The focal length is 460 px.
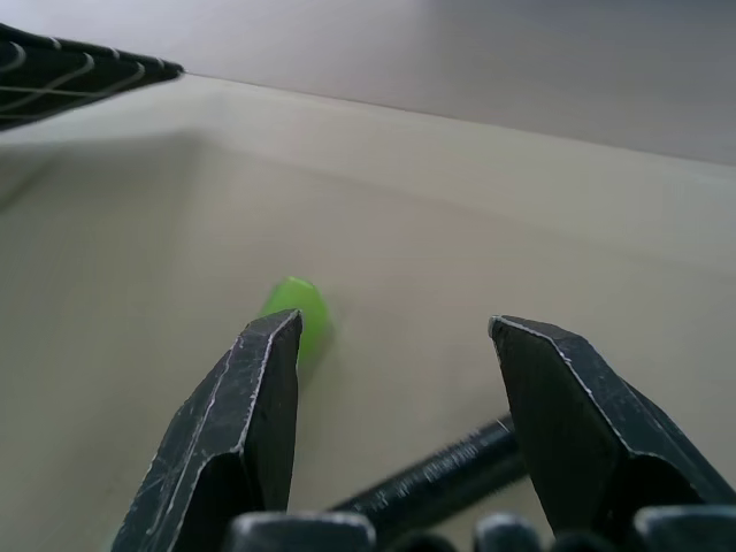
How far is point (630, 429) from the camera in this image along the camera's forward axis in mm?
61

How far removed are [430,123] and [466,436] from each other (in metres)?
0.159

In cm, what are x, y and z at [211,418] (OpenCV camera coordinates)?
(-2.1, 2.0, 6.2)

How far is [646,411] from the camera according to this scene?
0.064m

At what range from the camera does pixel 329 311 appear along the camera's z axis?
0.166 metres

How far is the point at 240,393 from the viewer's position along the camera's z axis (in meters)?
0.065

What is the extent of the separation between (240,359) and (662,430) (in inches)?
2.44

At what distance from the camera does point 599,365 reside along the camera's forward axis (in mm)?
71

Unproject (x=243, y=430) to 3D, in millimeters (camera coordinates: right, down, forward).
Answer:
(-16, 21, 60)

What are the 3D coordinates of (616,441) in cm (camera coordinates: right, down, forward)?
(3.4, 2.2, 6.0)

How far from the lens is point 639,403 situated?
2.55 inches

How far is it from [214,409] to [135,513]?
1.5 cm

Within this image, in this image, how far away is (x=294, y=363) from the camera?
8.7 cm

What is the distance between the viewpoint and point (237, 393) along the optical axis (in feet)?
0.214

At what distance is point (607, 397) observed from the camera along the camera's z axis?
0.214 feet
